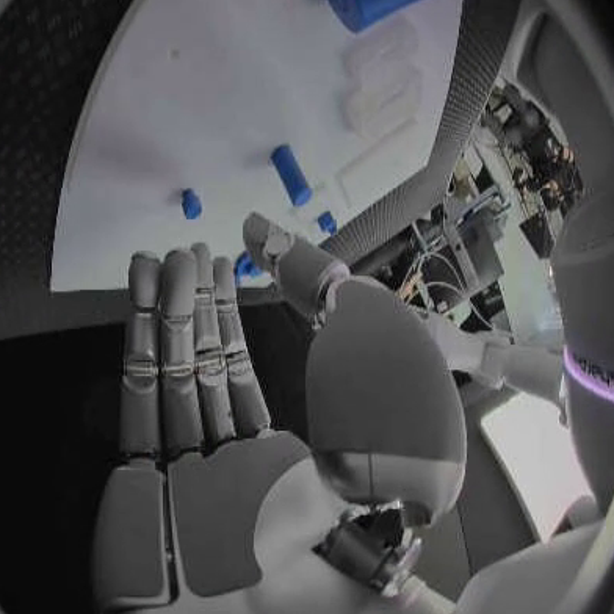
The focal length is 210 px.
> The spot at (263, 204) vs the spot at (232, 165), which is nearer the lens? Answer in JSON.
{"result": "spot at (232, 165)"}
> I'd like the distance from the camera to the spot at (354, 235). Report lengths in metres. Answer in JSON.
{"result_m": 0.505}
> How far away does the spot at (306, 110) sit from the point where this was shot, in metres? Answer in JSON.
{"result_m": 0.134}
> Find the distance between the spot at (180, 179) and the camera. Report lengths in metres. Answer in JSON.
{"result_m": 0.121}
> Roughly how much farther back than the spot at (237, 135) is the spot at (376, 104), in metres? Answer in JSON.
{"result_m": 0.034}
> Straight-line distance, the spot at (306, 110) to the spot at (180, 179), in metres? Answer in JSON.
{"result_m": 0.101}
